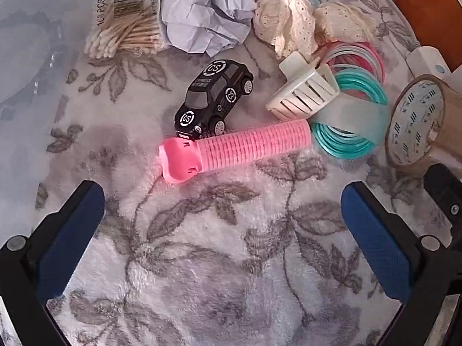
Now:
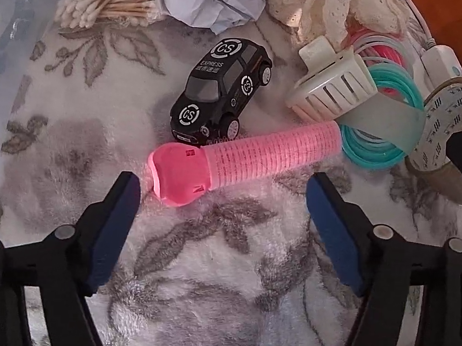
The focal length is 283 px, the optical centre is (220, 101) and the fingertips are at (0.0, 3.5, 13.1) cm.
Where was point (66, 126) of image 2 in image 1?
[97, 130]
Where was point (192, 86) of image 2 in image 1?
[189, 98]
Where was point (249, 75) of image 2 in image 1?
[232, 87]
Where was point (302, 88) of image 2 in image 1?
[279, 94]
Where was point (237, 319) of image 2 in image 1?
[226, 278]
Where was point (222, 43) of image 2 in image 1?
[212, 64]
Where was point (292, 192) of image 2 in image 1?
[273, 177]
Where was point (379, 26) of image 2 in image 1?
[346, 37]
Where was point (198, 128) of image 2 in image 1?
[193, 128]
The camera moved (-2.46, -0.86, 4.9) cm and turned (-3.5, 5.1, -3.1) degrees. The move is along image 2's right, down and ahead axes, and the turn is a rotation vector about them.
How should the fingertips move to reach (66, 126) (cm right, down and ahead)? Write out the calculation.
In image 1: (97, 130)
Lens distortion: noticeable, but triangulation still works here
Without the rotation = (97, 130) rotated by (3.5, -5.1, 3.1) degrees = (65, 106)
Parallax in y = 106 - 126 = -20 px
Pixels from centre = 106 - 101 = 5 px
Depth = (focal length × move down - pixels from centre × move ahead) / parallax = (283 × (-0.86) - 5 × 4.9) / (-20) = (-243.38 - 24.5) / (-20) = -267.88 / (-20) = 13.4 cm
Right of the camera ≈ -8.2 cm
Down from the camera ≈ 1.3 cm
From the fingertips = (right, down, depth) - fingertips = (-8.2, 1.3, 13.4) - (0.0, 3.5, 13.1) = (-8.2, -2.2, 0.3) cm
If I closed now, would that point be between the fingertips? no
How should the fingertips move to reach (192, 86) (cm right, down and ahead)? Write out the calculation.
In image 1: (189, 98)
Lens distortion: small
Without the rotation = (189, 98) rotated by (3.5, -5.1, 3.1) degrees = (164, 78)
Parallax in x = 164 - 192 = -28 px
Pixels from centre = 164 - 220 = -56 px
Depth = (focal length × move right - pixels from centre × move ahead) / parallax = (283 × (-2.46) - (-56) × 4.9) / (-28) = (-696.18 - (-274.4)) / (-28) = -421.78 / (-28) = 15.1 cm
Right of the camera = (x - centre x) × depth / focal length = (192 - 220) × 15.1 / 283 = -1.5 cm
Down from the camera = (y - centre y) × depth / focal length = (86 - 101) × 15.1 / 283 = -0.8 cm
From the fingertips = (right, down, depth) - fingertips = (-1.5, -0.8, 15.1) - (0.0, 3.5, 13.1) = (-1.5, -4.3, 2.0) cm
If I closed now, would that point be between the fingertips? no
